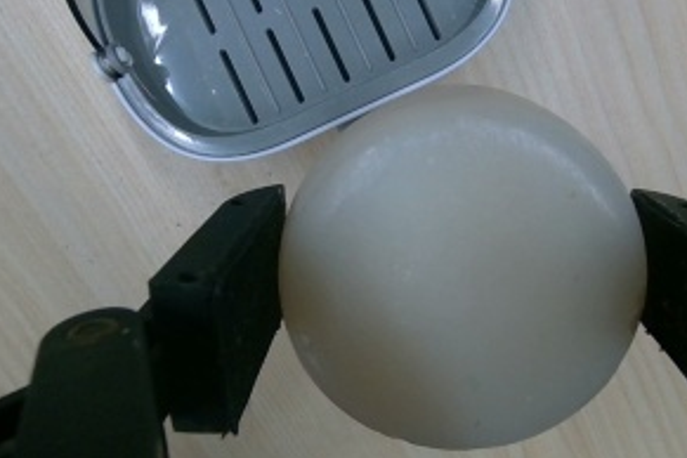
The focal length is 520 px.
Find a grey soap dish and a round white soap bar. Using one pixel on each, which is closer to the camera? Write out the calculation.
Grey soap dish: at (270, 17), depth ≈ 18.8 cm
Round white soap bar: at (463, 267), depth ≈ 7.7 cm
Compare the depths: 7.7 < 18.8
Closer to the camera: round white soap bar
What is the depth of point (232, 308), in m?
0.070
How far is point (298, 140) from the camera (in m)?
0.191
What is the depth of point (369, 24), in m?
0.193
